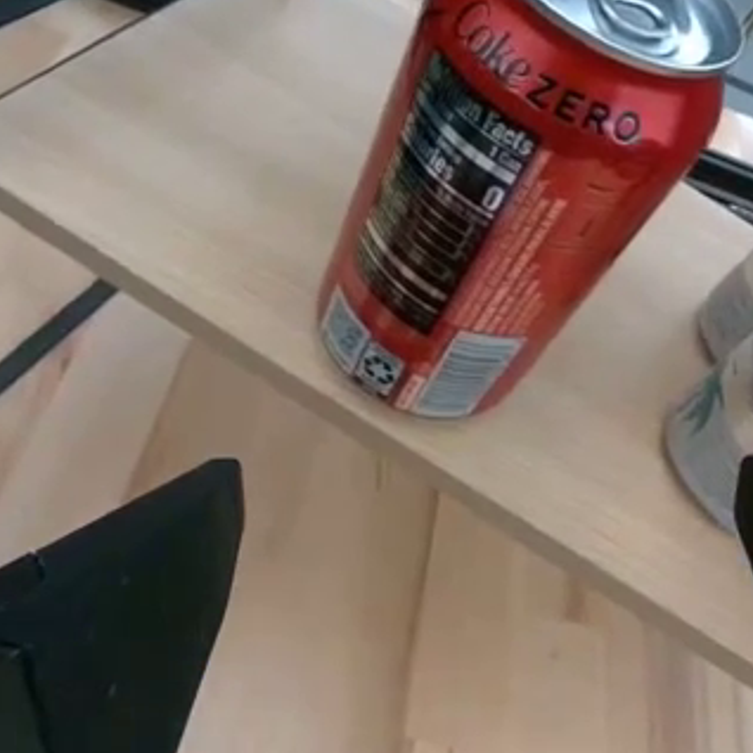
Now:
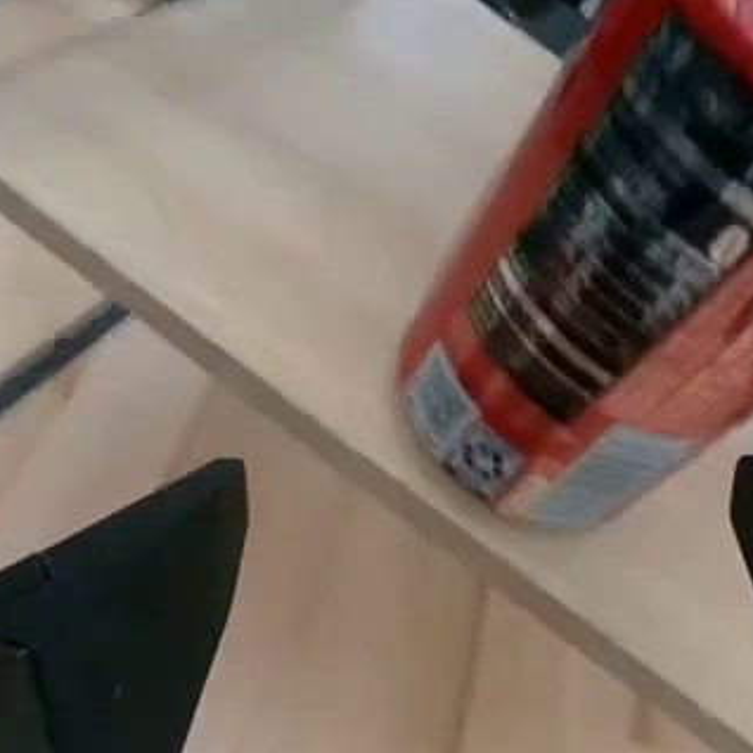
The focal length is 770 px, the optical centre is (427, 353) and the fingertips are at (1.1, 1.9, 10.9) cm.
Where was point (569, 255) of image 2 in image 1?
[404, 214]
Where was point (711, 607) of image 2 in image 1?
[584, 475]
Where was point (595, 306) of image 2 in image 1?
[426, 248]
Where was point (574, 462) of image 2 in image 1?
[438, 362]
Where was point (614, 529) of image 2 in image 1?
[496, 420]
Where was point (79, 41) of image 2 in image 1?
[61, 66]
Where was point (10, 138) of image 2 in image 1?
[10, 155]
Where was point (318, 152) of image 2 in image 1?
[253, 144]
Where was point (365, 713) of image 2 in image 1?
[335, 606]
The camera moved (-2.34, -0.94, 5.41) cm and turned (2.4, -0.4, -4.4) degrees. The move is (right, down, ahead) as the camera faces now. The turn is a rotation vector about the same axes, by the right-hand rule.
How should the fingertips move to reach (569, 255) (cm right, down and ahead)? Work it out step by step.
In image 1: (404, 214)
Lens distortion: small
Corrected for the turn = (404, 214) rotated by (-2.4, 0.4, 4.4) degrees = (419, 246)
Parallax in x = 419 − 569 = -150 px
Pixels from centre = 419 − 427 = -8 px
Depth = (focal length × move right − pixels from centre × move ahead) / parallax = (770 × (-2.34) − (-8) × 5.41) / (-150) = (-1801.8 − (-43.28)) / (-150) = -1758.52 / (-150) = 11.7 cm
Right of the camera = (x − centre x) × depth / focal length = (569 − 427) × 11.7 / 770 = 2.2 cm
Down from the camera = (y − centre y) × depth / focal length = (255 − 353) × 11.7 / 770 = -1.5 cm
Offset = (right, down, depth) − fingertips = (2.2, -1.5, 11.7) − (1.1, 1.9, 10.9) = (1.1, -3.4, 0.8) cm
Between the fingers? no
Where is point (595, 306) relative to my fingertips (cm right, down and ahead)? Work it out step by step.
In image 1: (426, 248)
Lens distortion: small
Corrected for the turn = (426, 248) rotated by (-2.4, 0.4, 4.4) degrees = (438, 281)
Parallax in x = 438 − 595 = -157 px
Pixels from centre = 438 − 427 = 11 px
Depth = (focal length × move right − pixels from centre × move ahead) / parallax = (770 × (-2.34) − 11 × 5.41) / (-157) = (-1801.8 − 59.51) / (-157) = -1861.31 / (-157) = 11.9 cm
Right of the camera = (x − centre x) × depth / focal length = (595 − 427) × 11.9 / 770 = 2.6 cm
Down from the camera = (y − centre y) × depth / focal length = (306 − 353) × 11.9 / 770 = -0.7 cm
Offset = (right, down, depth) − fingertips = (2.6, -0.7, 11.9) − (1.1, 1.9, 10.9) = (1.5, -2.6, 1.0) cm
Between the fingers? no
